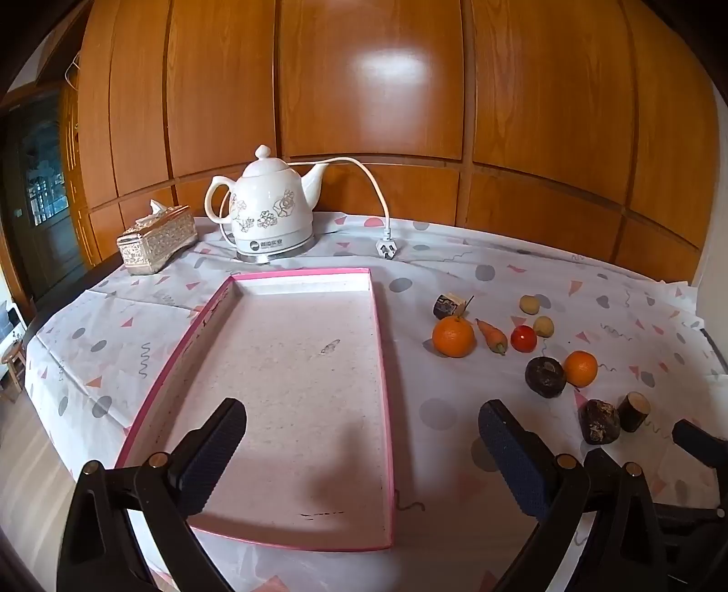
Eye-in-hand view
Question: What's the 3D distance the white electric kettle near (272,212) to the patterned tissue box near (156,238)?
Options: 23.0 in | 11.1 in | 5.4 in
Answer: 11.1 in

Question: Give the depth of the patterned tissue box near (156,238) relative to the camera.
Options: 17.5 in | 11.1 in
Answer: 17.5 in

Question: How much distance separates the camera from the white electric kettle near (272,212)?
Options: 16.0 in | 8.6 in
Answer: 16.0 in

